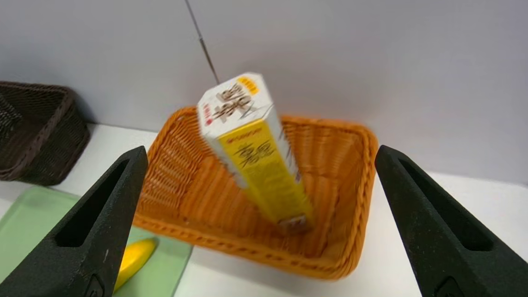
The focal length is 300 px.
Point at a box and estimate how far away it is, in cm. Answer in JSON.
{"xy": [241, 130], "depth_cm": 22.3}
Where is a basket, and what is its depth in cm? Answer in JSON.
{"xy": [13, 137], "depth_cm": 67.3}
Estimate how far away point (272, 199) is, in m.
0.308
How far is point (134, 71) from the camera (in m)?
0.440
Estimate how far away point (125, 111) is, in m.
0.554
